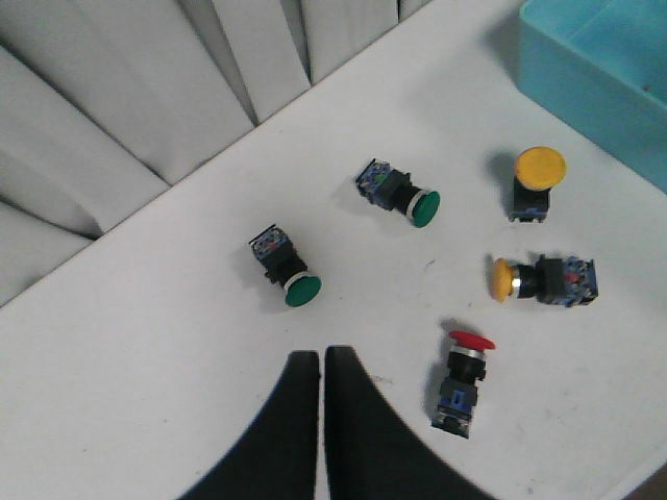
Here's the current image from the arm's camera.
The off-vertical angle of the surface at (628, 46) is 89°.
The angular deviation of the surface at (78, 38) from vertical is 6°.
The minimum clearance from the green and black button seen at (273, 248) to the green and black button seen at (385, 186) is 0.084 meters.
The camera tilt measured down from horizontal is 66°.
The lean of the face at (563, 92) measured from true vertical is 4°.
